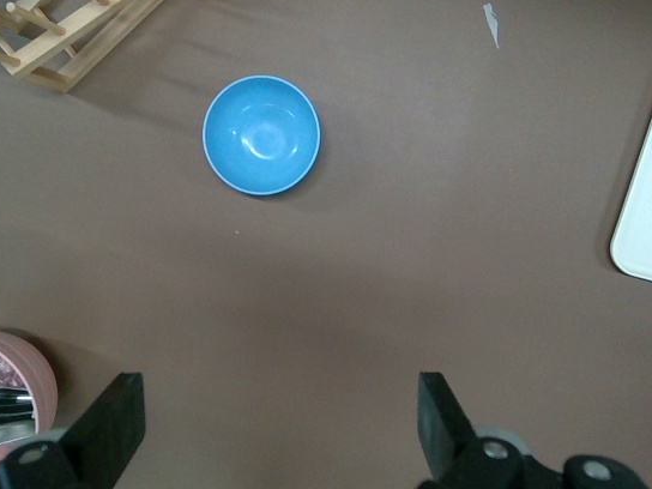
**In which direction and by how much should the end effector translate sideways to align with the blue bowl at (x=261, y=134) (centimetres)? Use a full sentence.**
The lateral shift required before the jaws line up with the blue bowl is 5.1cm left.

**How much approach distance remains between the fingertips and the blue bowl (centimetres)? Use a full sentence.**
Along the gripper's pointing direction, the blue bowl lies ahead of the fingertips by 41.2cm.

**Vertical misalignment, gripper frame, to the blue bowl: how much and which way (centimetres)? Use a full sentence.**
Aligning the fingers with the blue bowl, as seen in the wrist camera, takes a vertical move of 11.4cm up.

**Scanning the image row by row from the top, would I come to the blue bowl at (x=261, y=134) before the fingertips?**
Yes.

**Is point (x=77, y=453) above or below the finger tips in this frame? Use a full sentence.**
Point (x=77, y=453) appears below the finger tips in the frame.

